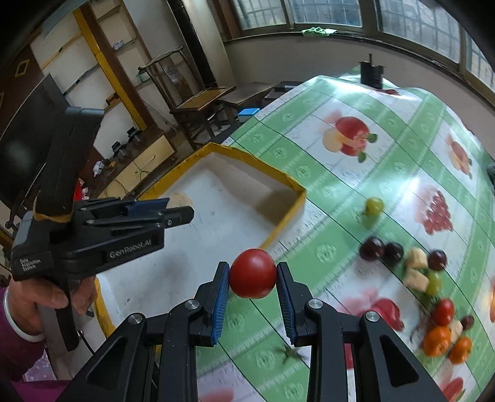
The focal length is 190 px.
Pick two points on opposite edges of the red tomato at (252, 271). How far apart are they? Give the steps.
Physical size ≈ 3.1 cm
Edge pixels: (252, 248), (252, 298)
Size in pixels = 298 - 248 = 50 px
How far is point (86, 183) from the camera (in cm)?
140.1
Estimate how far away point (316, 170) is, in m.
0.261
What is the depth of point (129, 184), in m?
1.461
